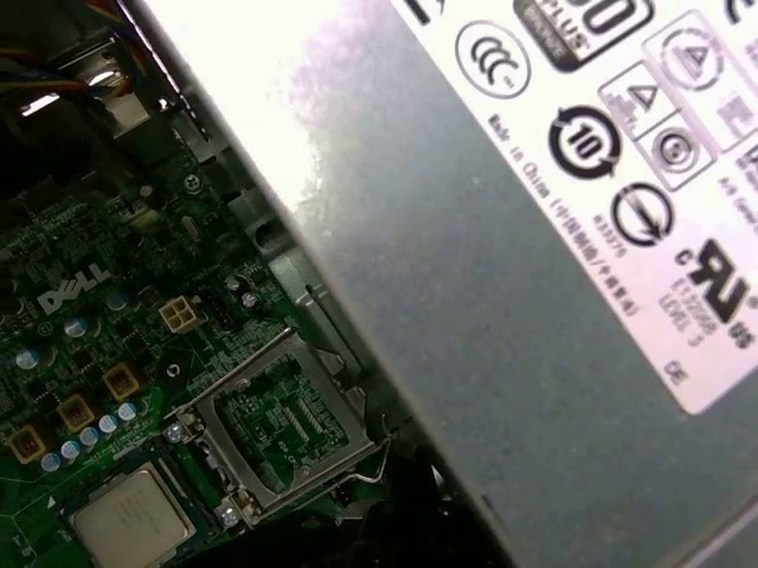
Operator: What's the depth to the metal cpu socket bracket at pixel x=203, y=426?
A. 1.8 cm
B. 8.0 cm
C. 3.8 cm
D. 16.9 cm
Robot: D
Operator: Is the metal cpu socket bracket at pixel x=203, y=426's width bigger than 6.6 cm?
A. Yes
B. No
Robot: B
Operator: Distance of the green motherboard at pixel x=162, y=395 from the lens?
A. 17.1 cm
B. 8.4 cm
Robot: A
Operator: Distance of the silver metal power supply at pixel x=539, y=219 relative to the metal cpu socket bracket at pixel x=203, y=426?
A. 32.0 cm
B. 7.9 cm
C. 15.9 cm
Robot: C
